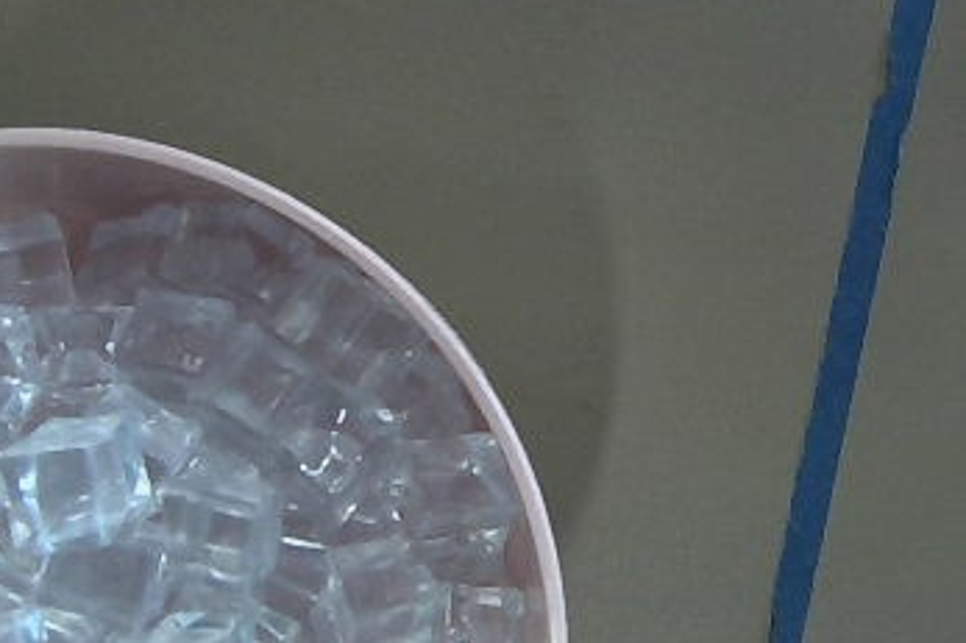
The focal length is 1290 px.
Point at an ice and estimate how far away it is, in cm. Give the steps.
Pixel: (6, 260)
Edge pixels: (8, 220), (15, 301)
Size in the image = √((15 - 8)² + (301 - 220)²) = 81 px
Physical size ≈ 1.8 cm
Distance = focal length × physical size / size in the image = 1290 × 1.8 / 81 = 28.7 cm
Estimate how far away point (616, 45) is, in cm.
33.2
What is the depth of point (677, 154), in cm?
33.3
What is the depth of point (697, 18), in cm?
33.0
